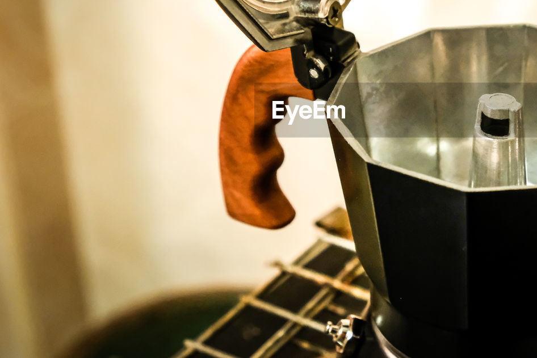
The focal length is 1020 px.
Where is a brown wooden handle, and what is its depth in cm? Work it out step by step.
Pixel: (256, 137)
Edge pixels: (251, 224), (260, 50)
Apparent span = √((260 − 251)² + (224 − 50)²) = 174 px
True span ≈ 5.8 cm
Distance from the camera = focal length × true span / apparent span = 1020 × 5.8 / 174 = 34.0 cm
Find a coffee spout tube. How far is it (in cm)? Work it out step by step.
Pixel: (498, 143)
Edge pixels: (496, 186), (500, 92)
Apparent span = √((500 − 496)² + (186 − 92)²) = 94 px
True span ≈ 2.8 cm
Distance from the camera = focal length × true span / apparent span = 1020 × 2.8 / 94 = 30.4 cm
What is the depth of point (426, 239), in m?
0.26
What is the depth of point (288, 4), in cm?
30.5
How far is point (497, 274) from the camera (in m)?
0.26
